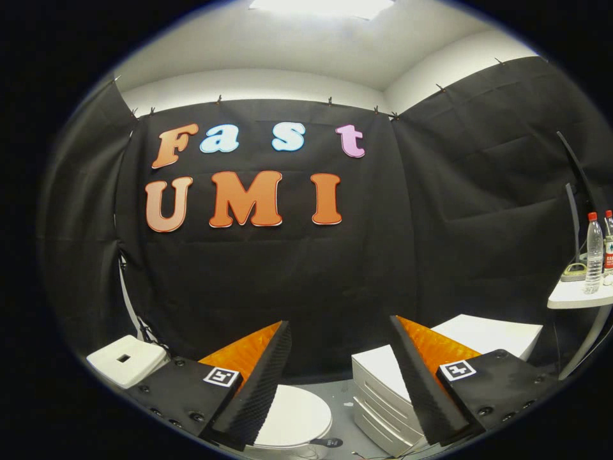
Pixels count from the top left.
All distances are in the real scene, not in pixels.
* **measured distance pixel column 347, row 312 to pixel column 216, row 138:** 150 centimetres.
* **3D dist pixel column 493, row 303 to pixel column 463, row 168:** 88 centimetres.
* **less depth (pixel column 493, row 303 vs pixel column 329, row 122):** Pixel column 493, row 303.
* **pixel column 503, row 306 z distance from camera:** 60 centimetres.
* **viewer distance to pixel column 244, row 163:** 115 centimetres.
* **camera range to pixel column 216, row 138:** 115 centimetres.
